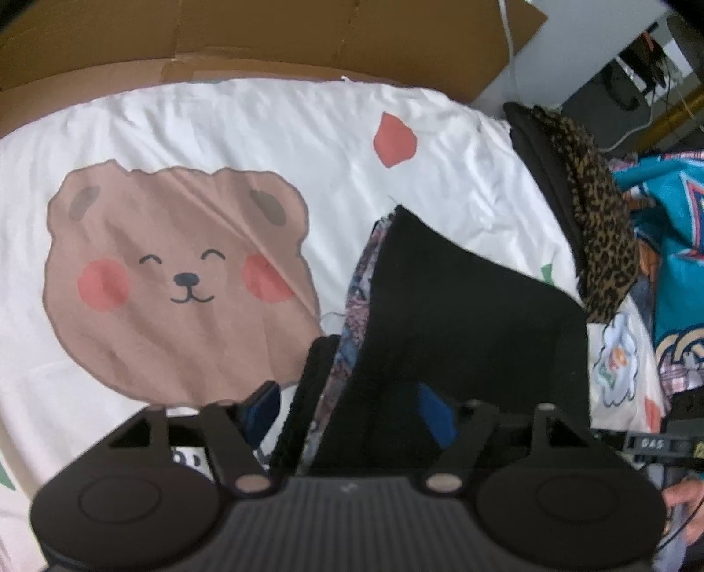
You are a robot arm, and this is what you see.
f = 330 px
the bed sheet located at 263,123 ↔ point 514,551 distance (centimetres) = 31.3
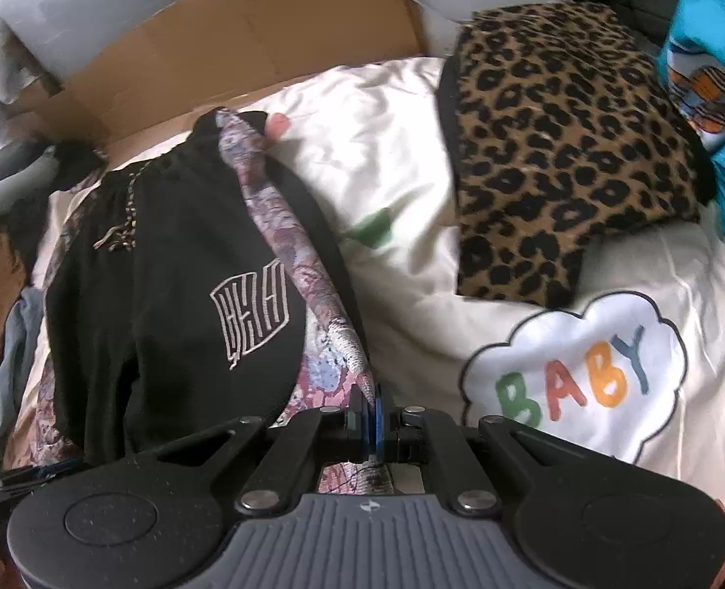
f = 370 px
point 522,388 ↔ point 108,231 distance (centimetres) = 53.8
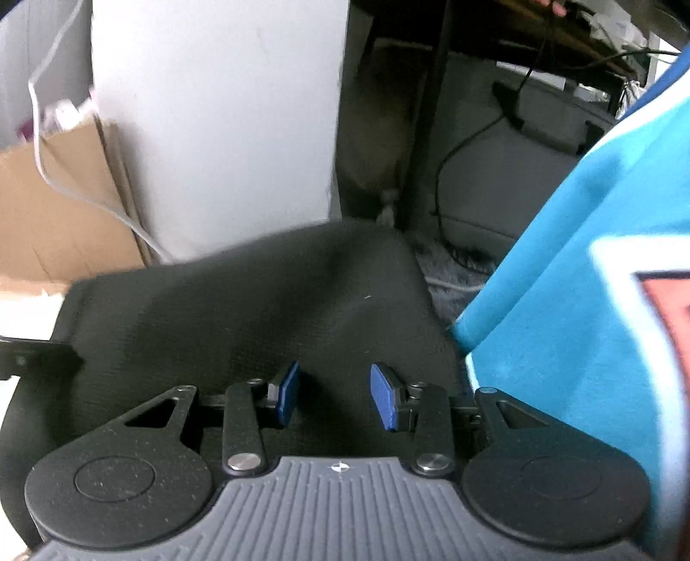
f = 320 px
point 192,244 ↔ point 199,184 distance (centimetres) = 7.3
